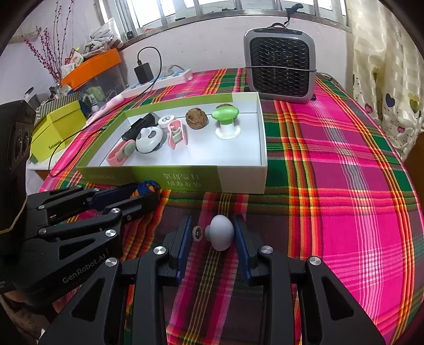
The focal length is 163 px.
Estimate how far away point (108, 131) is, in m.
0.229
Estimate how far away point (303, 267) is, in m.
0.065
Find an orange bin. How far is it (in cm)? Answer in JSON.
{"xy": [92, 66], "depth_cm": 36.4}
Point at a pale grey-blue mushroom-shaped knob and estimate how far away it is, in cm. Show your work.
Location: (220, 232)
Endpoints: (209, 240), (232, 224)
Apparent span = √((232 - 209)² + (240 - 224)²) = 28 px
Physical span ≈ 1.9 cm
Distance from the camera = focal length × physical span / apparent span = 163 × 1.9 / 28 = 11.1 cm
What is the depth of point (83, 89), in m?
0.433
